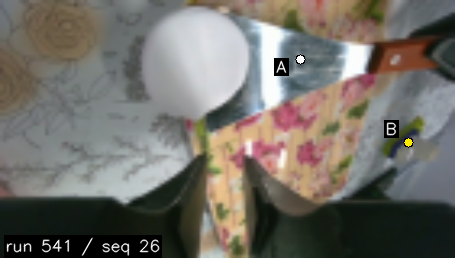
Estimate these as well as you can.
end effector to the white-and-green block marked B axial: 16.1 cm
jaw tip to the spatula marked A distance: 8.3 cm
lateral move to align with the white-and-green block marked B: Right 31.6 cm
